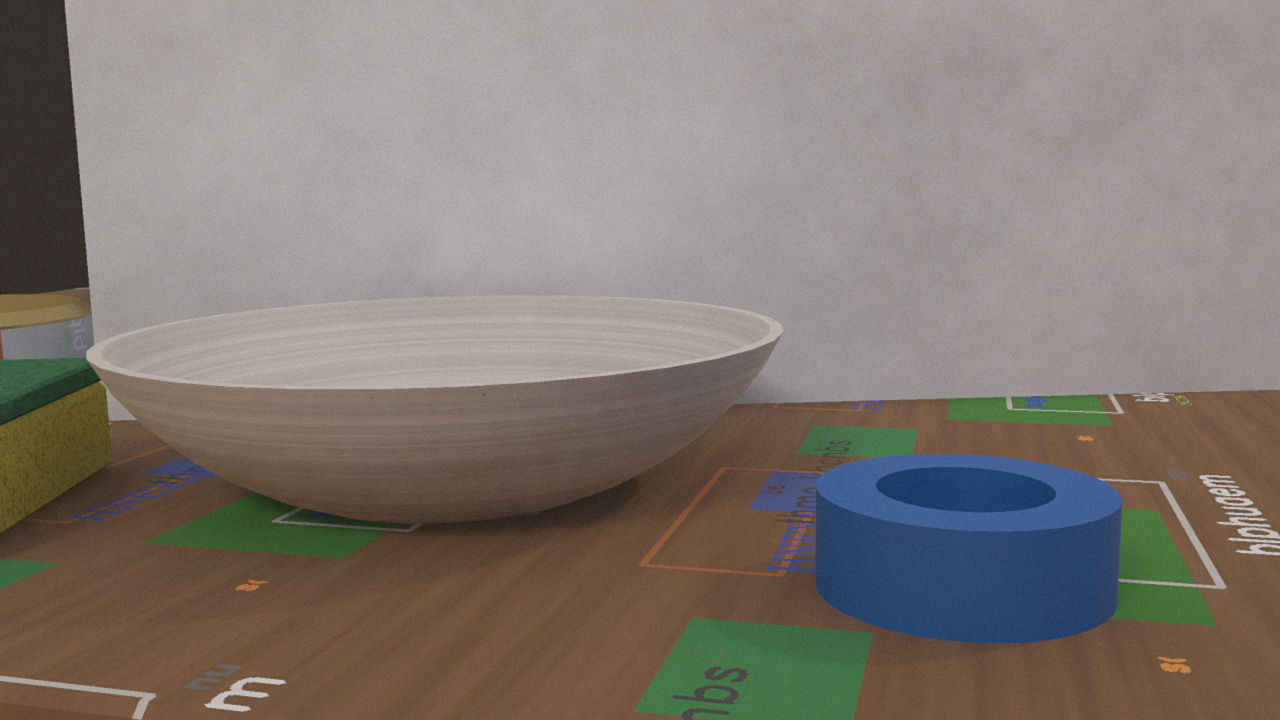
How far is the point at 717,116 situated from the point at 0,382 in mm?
220

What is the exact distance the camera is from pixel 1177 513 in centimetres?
27.0

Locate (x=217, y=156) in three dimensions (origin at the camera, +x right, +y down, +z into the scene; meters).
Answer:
(-0.134, -0.064, 0.381)

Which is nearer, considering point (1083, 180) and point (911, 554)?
point (911, 554)

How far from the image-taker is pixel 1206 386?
1.349ft

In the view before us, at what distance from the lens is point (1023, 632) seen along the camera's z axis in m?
0.198

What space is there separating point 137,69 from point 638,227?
0.538ft

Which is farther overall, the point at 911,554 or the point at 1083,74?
the point at 1083,74

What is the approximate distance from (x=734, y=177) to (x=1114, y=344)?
14.1cm

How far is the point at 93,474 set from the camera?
0.316m

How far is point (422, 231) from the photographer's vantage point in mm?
389

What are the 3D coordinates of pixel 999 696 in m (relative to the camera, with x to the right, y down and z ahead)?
(0.053, 0.050, 0.178)

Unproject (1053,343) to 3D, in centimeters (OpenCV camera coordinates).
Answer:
(13.9, -0.6, 40.6)

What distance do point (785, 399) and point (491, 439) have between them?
188mm

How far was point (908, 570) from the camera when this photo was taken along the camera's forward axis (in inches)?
7.90

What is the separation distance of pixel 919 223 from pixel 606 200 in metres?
0.103

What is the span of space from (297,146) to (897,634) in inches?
10.29

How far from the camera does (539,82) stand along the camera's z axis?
1.258 feet

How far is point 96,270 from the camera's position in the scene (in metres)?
0.385

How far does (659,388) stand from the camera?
24.2 cm
